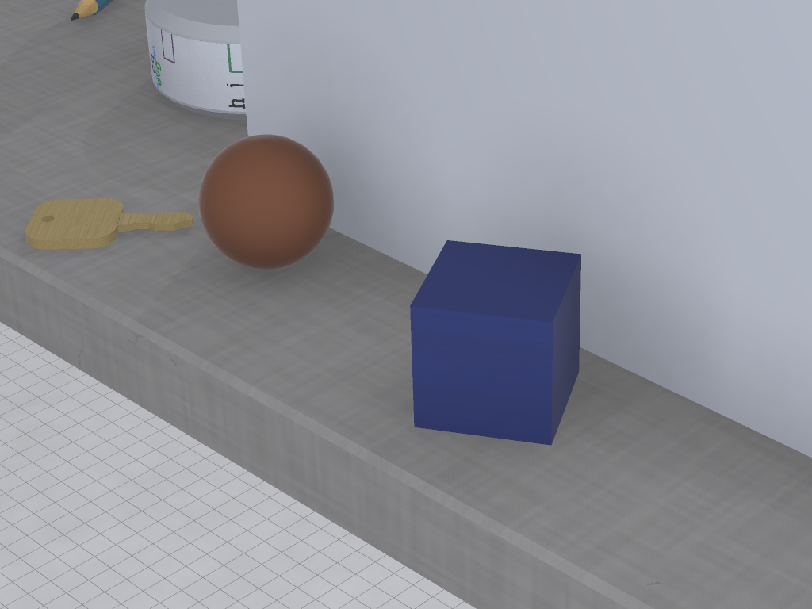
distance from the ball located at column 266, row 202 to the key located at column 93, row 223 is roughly 0.075 m
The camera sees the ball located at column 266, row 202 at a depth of 0.501 m.
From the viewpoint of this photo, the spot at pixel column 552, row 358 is 0.429 m away.
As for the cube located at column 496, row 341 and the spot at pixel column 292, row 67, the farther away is the spot at pixel column 292, row 67.
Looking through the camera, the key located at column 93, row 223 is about 0.549 m away.
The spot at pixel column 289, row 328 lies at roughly 0.496 m from the camera.
